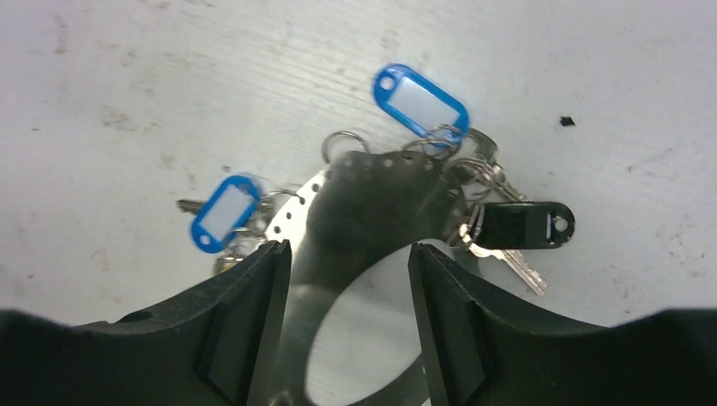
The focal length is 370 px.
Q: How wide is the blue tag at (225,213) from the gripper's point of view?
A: around 0.022 m
